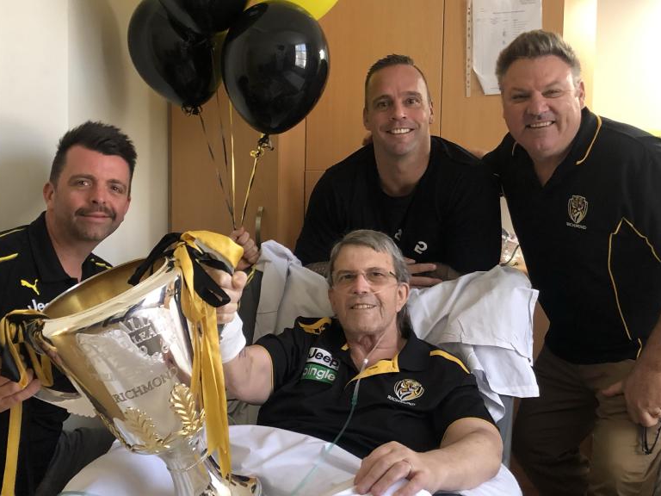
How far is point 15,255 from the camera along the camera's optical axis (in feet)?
4.89

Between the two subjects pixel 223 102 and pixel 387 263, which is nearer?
pixel 387 263

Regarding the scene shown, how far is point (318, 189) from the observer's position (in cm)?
212

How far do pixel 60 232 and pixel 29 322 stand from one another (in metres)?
0.71

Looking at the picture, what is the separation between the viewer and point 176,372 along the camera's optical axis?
102 centimetres

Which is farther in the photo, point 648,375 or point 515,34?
point 515,34

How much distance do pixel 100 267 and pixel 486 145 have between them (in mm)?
1574

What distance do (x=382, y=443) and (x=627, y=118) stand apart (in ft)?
7.85

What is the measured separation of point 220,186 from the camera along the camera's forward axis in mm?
2572

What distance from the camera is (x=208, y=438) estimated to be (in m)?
1.07

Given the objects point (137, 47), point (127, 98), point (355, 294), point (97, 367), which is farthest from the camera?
point (127, 98)

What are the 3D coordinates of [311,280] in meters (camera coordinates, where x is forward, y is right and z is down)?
(1.88, -0.06, 0.10)

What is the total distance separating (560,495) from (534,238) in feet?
3.00

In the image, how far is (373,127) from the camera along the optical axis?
2.02 m

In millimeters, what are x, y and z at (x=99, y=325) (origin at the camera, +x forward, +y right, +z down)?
(928, -352, 117)

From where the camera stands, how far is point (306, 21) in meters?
1.76

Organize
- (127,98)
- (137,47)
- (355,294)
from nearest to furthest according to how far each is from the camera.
(355,294) → (137,47) → (127,98)

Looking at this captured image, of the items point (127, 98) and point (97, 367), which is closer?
point (97, 367)

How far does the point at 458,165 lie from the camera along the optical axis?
200 centimetres

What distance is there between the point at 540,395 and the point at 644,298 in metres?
0.52

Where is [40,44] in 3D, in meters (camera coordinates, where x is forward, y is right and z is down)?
(1.78, -0.85, -0.60)

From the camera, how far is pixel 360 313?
1529mm

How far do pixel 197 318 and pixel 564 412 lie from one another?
1504 mm
